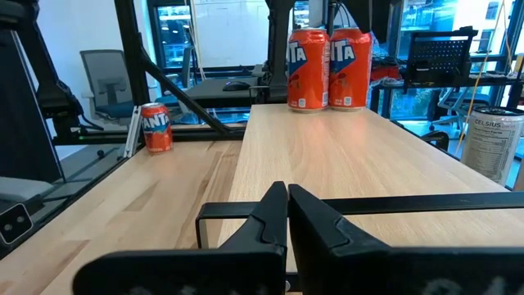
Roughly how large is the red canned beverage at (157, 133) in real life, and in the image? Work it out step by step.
Real size ≈ 12.9 cm
Edges: (152, 102), (160, 152)
Apparent size = √((160 − 152)² + (152 − 102)²) = 51 px
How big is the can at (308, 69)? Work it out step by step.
Real size ≈ 12.3 cm
Edges: (308, 111), (309, 28)
Apparent size = √((309 − 308)² + (111 − 28)²) = 83 px
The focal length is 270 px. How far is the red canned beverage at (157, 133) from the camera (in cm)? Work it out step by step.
Depth = focal length × real size ÷ apparent size = 270 × 12.9 ÷ 51 = 68.3 cm
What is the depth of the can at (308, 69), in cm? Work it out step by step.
Depth = focal length × real size ÷ apparent size = 270 × 12.3 ÷ 83 = 40.0 cm
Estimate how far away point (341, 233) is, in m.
0.06
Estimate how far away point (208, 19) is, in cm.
315.7
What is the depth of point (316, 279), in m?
0.07
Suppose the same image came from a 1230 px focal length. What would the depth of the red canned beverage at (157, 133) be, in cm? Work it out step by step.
Depth = focal length × real size ÷ apparent size = 1230 × 12.9 ÷ 51 = 311.1 cm
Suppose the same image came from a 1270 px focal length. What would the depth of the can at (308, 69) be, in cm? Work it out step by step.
Depth = focal length × real size ÷ apparent size = 1270 × 12.3 ÷ 83 = 188.2 cm
